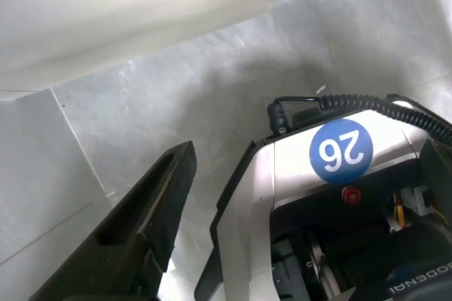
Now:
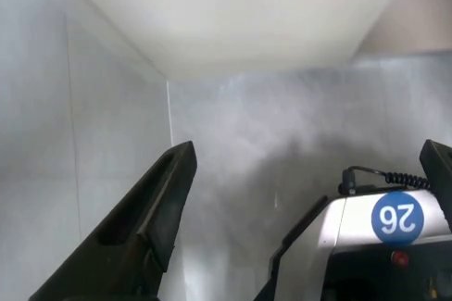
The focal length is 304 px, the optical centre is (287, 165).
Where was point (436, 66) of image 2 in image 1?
out of view
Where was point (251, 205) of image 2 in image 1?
[199, 197]
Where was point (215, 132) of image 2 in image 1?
[129, 129]
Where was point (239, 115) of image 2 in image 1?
[151, 101]
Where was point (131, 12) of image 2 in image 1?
out of view
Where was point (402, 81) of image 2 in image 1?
[343, 10]
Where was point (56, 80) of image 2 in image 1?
out of view
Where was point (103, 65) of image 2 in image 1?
out of view
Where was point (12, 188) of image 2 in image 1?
out of view
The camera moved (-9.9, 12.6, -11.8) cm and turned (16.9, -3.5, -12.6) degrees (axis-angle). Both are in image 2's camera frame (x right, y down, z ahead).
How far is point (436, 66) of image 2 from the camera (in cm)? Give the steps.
Same point in image 1: out of view, so can't triangulate
Estimated depth ≈ 78.6 cm
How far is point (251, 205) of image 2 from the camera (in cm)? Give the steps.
Same point in image 1: (199, 197)
Lens distortion: small
With the camera's turn undone = (199, 197) rotated by (-16.9, 3.5, 12.6) degrees = (198, 271)
Disparity in y = 271 - 205 = 66 px
Pixels from centre = 271 - 165 = 106 px
Depth = (focal length · move down - pixels from centre · move ahead) / disparity = (304 · 12.6 - 106 · (-11.8)) / 66 = (3830.4 - (-1250.8)) / 66 = 5081.2 / 66 = 77.0 cm
